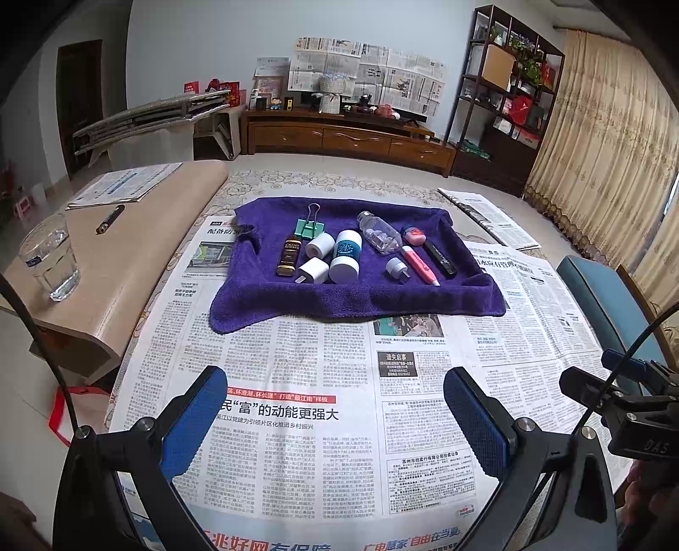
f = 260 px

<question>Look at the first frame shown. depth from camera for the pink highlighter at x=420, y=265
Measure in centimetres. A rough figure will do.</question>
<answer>about 36 cm</answer>
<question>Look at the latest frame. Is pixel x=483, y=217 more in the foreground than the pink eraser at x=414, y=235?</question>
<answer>no</answer>
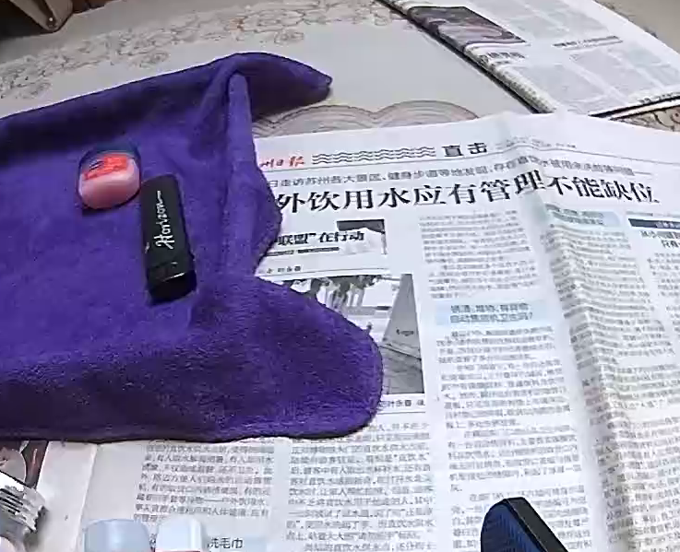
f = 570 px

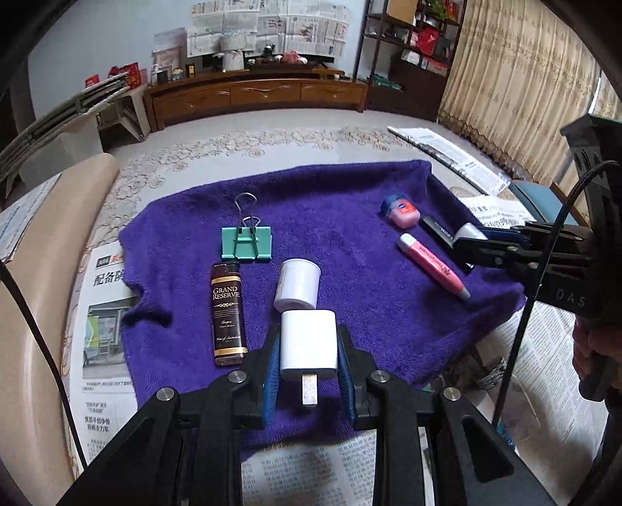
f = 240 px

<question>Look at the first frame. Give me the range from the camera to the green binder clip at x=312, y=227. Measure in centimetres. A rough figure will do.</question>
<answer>about 38 cm</answer>
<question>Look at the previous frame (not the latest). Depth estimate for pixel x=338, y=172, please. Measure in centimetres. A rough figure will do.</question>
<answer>about 30 cm</answer>
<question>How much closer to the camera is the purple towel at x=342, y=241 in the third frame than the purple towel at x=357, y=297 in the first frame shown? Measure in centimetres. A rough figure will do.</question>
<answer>7 cm</answer>
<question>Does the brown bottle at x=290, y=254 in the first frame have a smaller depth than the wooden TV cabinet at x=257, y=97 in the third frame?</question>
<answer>yes</answer>
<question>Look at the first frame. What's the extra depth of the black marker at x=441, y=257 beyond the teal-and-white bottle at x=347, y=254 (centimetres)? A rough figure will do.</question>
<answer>about 7 cm</answer>
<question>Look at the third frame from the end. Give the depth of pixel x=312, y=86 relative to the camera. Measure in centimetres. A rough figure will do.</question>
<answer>about 159 cm</answer>
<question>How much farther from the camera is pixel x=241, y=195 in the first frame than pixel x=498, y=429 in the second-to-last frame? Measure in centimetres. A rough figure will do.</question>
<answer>29 cm</answer>
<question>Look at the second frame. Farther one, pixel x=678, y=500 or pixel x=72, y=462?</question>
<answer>pixel x=72, y=462</answer>
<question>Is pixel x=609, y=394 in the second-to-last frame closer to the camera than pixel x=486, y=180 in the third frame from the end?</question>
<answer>yes</answer>
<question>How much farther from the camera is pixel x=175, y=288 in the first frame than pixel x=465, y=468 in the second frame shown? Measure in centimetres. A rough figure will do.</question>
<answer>11 cm</answer>
